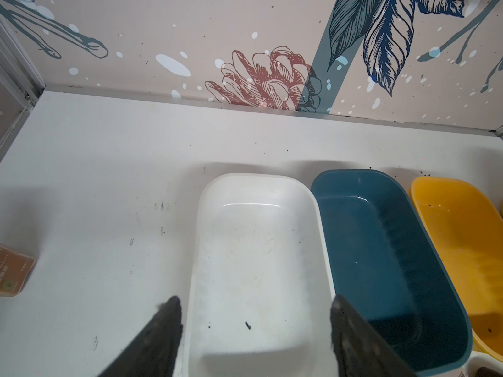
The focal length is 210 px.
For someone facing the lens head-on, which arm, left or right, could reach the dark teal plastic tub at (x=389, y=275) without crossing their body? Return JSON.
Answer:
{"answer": "left"}
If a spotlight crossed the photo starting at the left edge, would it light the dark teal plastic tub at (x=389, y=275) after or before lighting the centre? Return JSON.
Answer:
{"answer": "after"}
